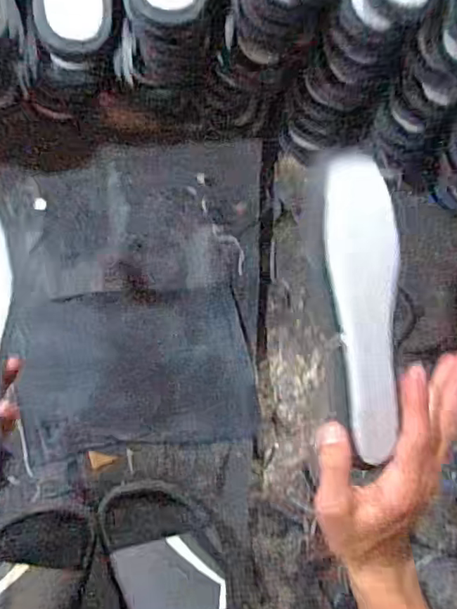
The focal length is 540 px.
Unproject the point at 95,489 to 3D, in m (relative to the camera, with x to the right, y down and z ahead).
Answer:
(-0.139, 0.194, 0.548)

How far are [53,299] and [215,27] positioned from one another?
0.31m

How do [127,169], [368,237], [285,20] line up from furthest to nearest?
[127,169]
[285,20]
[368,237]

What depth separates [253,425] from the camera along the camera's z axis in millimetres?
588

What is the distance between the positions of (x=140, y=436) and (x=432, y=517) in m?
0.36

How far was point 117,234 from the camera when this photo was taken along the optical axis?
1.924ft

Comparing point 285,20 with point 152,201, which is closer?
point 285,20

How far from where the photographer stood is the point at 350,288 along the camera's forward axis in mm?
398

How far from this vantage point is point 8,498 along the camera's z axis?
517 mm

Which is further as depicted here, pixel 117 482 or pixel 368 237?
pixel 117 482

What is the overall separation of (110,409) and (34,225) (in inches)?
8.35

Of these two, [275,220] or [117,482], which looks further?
[275,220]

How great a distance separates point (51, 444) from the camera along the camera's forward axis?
54.3 centimetres

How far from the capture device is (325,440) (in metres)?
0.39

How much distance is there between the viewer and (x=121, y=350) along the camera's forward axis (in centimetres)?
57.6

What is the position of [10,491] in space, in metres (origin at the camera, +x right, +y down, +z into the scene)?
(-0.219, 0.188, 0.519)

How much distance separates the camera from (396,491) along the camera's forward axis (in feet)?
1.21

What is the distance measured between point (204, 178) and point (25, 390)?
29.8 centimetres

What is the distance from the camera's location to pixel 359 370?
398 mm

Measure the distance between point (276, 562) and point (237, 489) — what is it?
3.87 inches

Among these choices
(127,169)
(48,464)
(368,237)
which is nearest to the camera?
(368,237)

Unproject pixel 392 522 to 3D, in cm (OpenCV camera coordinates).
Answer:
(11.2, 15.1, 37.4)

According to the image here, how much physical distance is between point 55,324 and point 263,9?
0.35 meters
